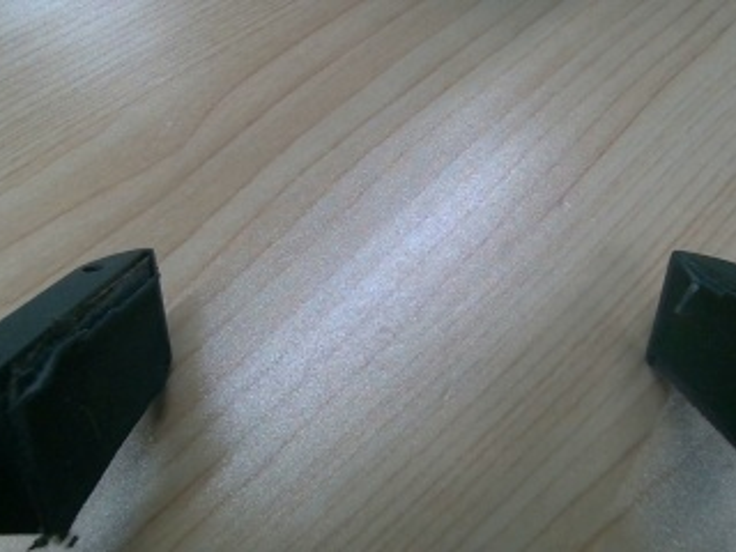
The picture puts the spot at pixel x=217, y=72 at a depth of 12.6 cm.
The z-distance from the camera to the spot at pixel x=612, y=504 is 8.9 cm.
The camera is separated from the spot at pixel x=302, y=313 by 10.2 cm.
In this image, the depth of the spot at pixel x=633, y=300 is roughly 10.4 cm.
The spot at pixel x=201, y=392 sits 9.6 cm from the camera.
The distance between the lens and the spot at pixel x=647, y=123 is 12.1 cm.
